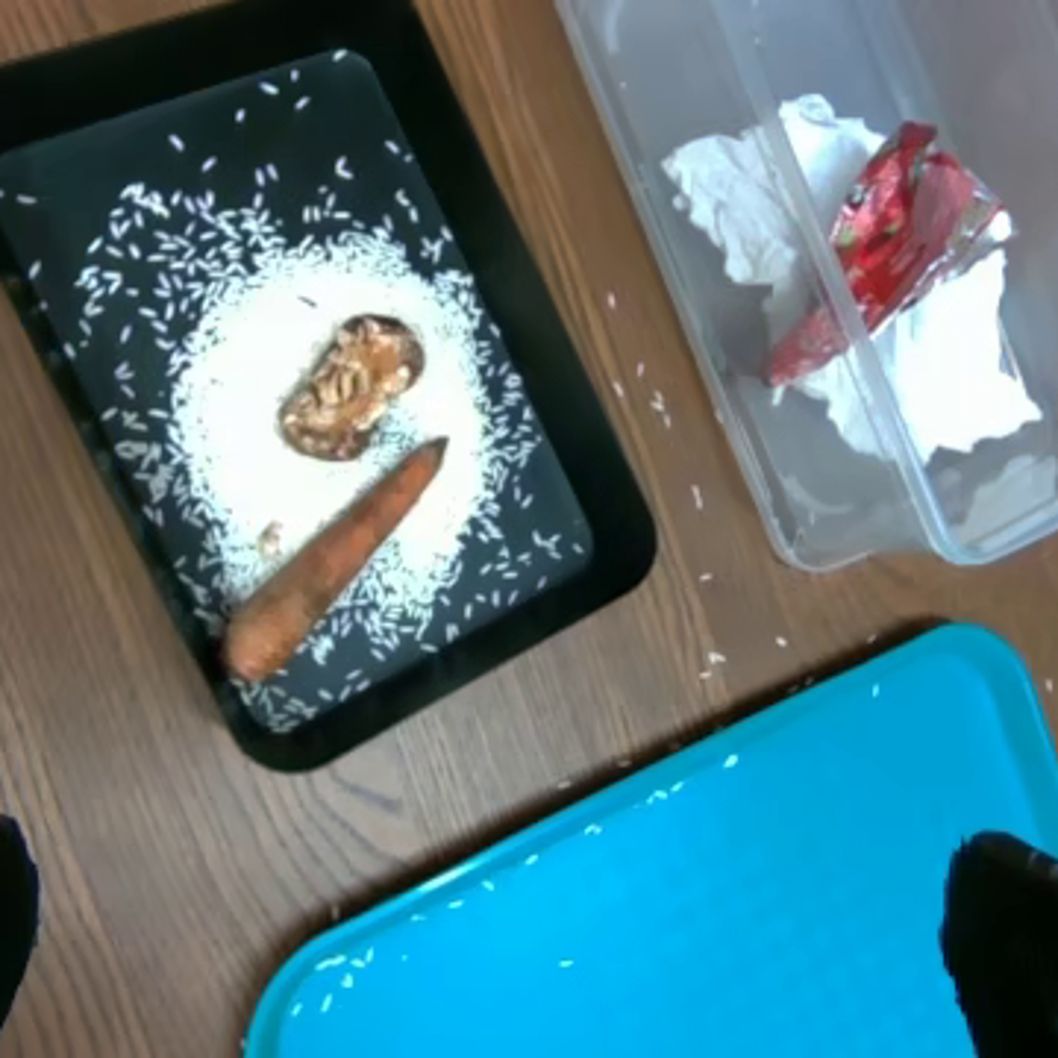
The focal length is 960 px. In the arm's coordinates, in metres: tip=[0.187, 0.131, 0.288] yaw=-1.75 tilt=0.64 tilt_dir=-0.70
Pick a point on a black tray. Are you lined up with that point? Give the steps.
Black tray: at (57, 121)
Spot straight below the gripper: (229, 680)
Gap right in the image ≈ -0.070 m
Gap up in the image ≈ 0.212 m
Image right, in the arm's axes = (cos(yaw), sin(yaw)) = (cos(-1.75), sin(-1.75)) = (-0.178, -0.984)
Image up, in the arm's axes = (-sin(yaw), cos(yaw)) = (0.984, -0.178)
Move = gap right * image right + gap up * image up = -0.070 * (-0.178, -0.984) + 0.212 * (0.984, -0.178) = (0.221, 0.031) m
Target = tip + move = (0.187, 0.131) + (0.221, 0.031) = (0.408, 0.162) m
Length of the move = sqrt(0.221^2 + 0.031^2) = 0.223 m
Lined up (within 0.02 m)? 0.223 >= 0.02, so no
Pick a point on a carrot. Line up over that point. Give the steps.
Carrot: at (292, 601)
Spot straight below the gripper: (229, 680)
Gap right in the image ≈ 0.021 m
Gap up in the image ≈ 0.029 m
Image right, in the arm's axes = (cos(yaw), sin(yaw)) = (cos(-1.75), sin(-1.75)) = (-0.178, -0.984)
Image up, in the arm's axes = (-sin(yaw), cos(yaw)) = (0.984, -0.178)
Move = gap right * image right + gap up * image up = 0.021 * (-0.178, -0.984) + 0.029 * (0.984, -0.178) = (0.025, -0.026) m
Target = tip + move = (0.187, 0.131) + (0.025, -0.026) = (0.212, 0.105) m
Length of the move = sqrt(0.025^2 + (-0.026)^2) = 0.036 m
Lined up before moving (within 0.02 m)? 0.036 >= 0.02, so no
